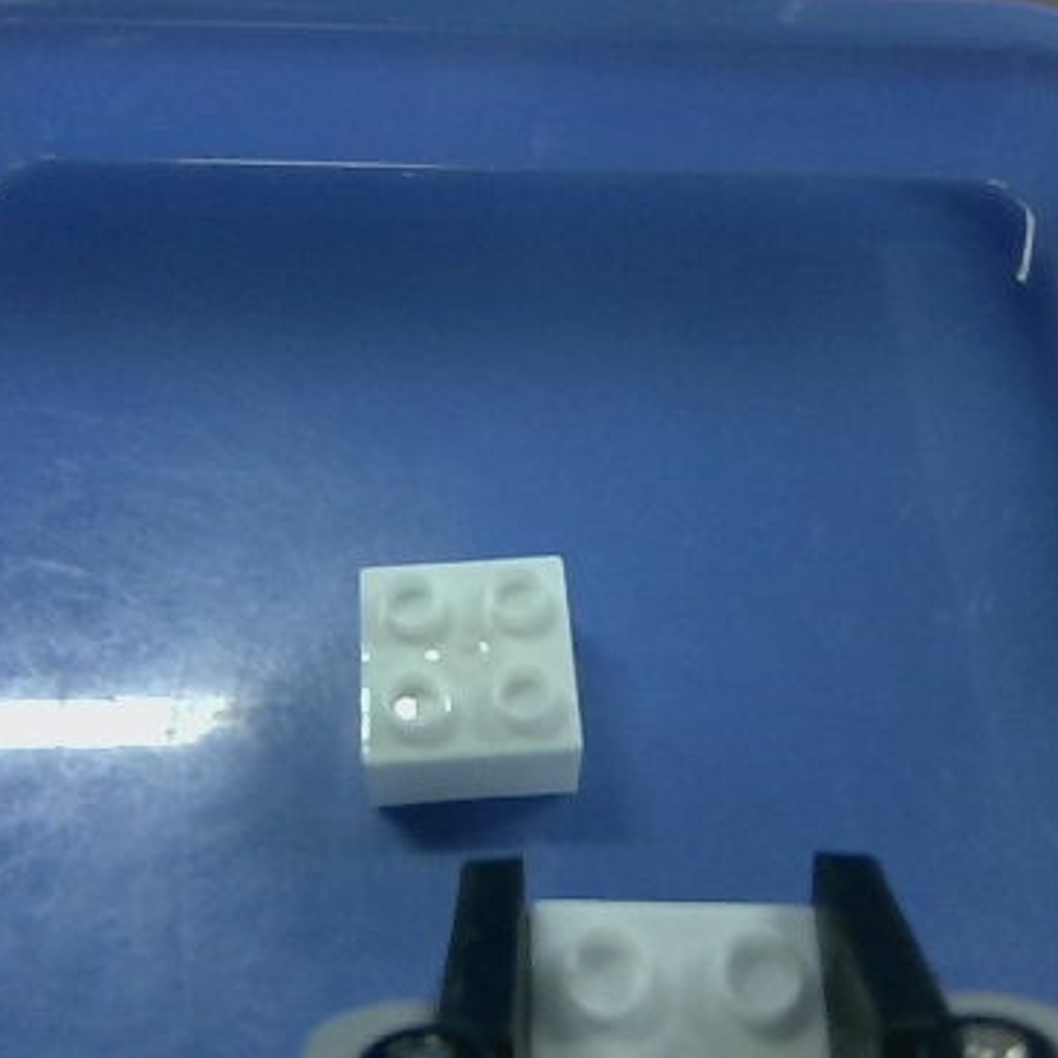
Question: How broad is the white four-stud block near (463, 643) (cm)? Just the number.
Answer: 3.2

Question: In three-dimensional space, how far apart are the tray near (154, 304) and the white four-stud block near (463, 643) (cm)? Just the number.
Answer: 10.3

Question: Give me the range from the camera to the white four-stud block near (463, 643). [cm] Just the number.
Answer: 20.1

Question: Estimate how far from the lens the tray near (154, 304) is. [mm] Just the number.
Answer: 258

